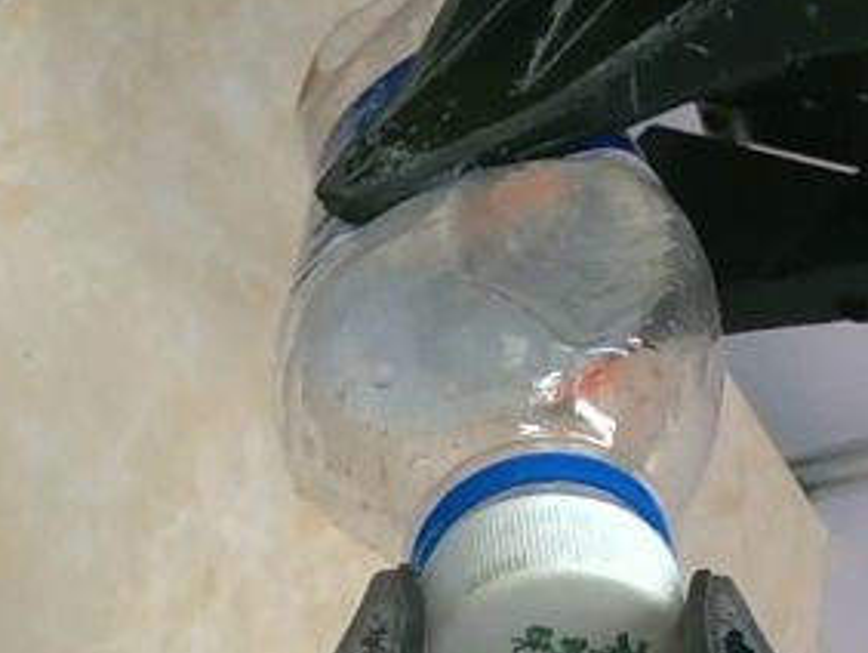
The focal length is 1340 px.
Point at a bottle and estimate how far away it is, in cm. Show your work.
Pixel: (506, 383)
Opposite edges: (329, 512), (715, 422)
Apparent size = sqrt((715 - 329)**2 + (512 - 422)**2) = 396 px
Physical size ~ 5.5 cm
Distance from the camera = focal length * physical size / apparent size = 1340 * 5.5 / 396 = 18.6 cm
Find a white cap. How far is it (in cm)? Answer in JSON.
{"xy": [549, 577], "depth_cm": 13.4}
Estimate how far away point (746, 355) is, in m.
1.034
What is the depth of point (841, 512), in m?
1.076
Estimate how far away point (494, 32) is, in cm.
22.4
